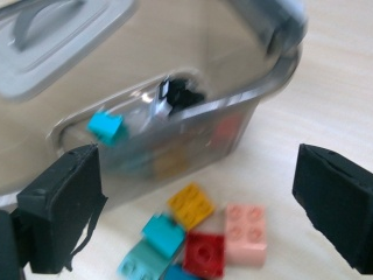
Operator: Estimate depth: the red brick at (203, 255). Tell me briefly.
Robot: The camera is 204 mm from the red brick at (203, 255).
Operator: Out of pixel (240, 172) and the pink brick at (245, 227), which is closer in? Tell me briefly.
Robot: The pink brick at (245, 227) is nearer.
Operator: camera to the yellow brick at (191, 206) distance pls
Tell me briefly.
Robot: It's about 221 mm away.
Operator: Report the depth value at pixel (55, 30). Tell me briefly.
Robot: Maybe 348 mm.
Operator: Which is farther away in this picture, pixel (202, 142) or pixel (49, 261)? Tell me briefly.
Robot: It would be pixel (202, 142).
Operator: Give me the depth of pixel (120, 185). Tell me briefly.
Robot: It's roughly 203 mm from the lens.
